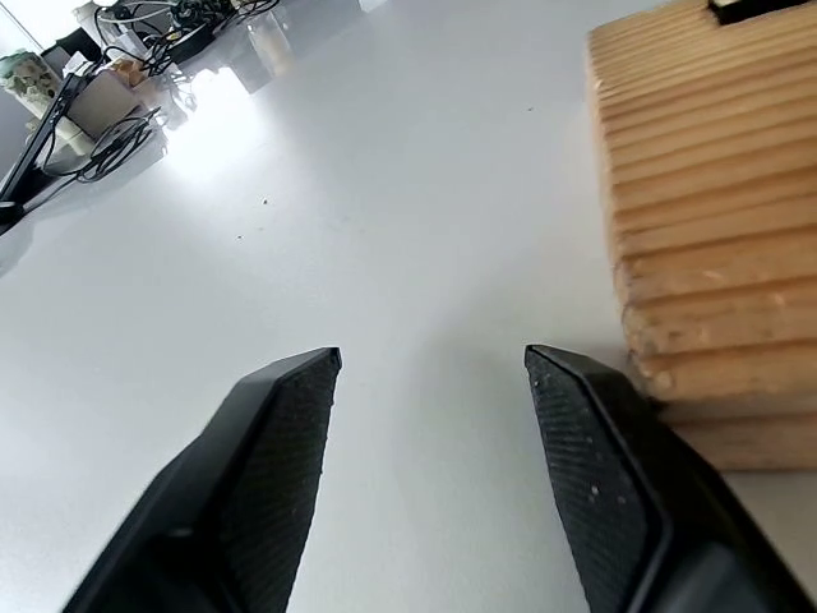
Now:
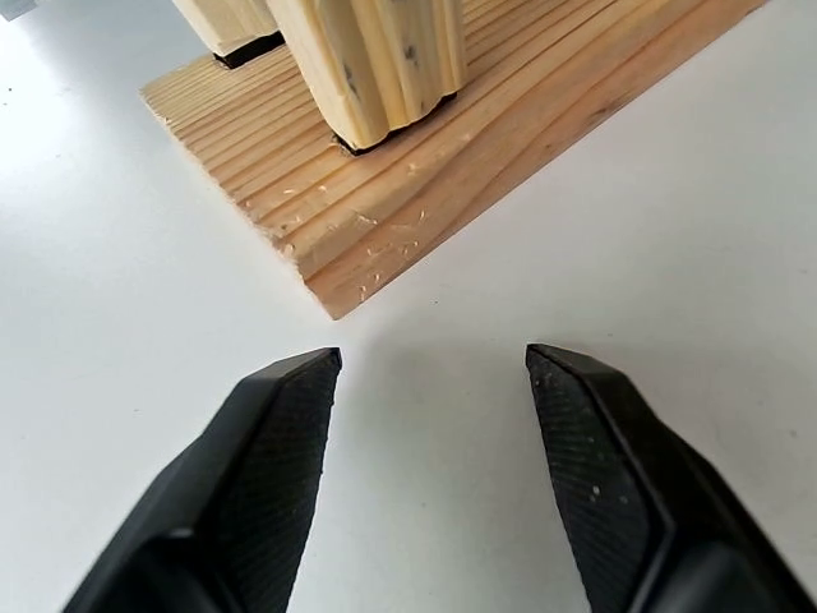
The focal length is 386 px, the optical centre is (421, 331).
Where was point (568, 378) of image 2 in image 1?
on the gripper
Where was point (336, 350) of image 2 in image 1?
on the gripper
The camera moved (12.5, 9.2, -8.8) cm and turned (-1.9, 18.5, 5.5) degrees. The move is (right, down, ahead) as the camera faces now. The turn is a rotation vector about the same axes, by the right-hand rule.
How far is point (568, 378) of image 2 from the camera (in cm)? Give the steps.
Match in image 1: it moves with the camera, so can't triangulate
Depth by eye ~ 7.4 cm
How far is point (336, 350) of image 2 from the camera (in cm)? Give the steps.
Match in image 1: it moves with the camera, so can't triangulate
Depth by eye ~ 9.4 cm
